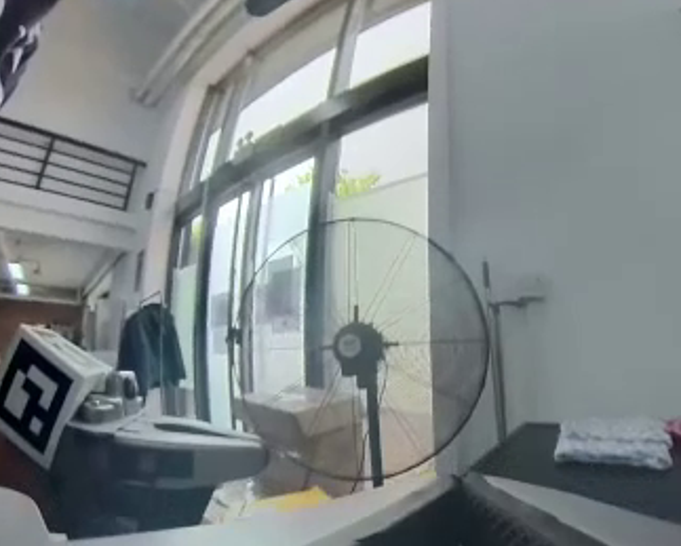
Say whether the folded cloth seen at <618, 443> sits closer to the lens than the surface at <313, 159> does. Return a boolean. true
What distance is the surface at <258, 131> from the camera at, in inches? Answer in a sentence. From the viewpoint of this photo, the surface at <258, 131> is 121.8 in away.
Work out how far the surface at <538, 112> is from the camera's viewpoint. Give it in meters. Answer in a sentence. The z-distance from the camera to the surface at <538, 112> is 1.006 m.
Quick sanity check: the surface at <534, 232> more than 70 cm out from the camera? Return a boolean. true
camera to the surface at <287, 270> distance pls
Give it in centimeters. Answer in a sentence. The range from the camera to the surface at <287, 270> is 229.1 cm.
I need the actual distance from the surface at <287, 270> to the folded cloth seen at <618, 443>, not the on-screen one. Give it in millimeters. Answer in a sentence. The real-world distance between the surface at <287, 270> and the folded cloth seen at <618, 443> is approximately 2132 mm.
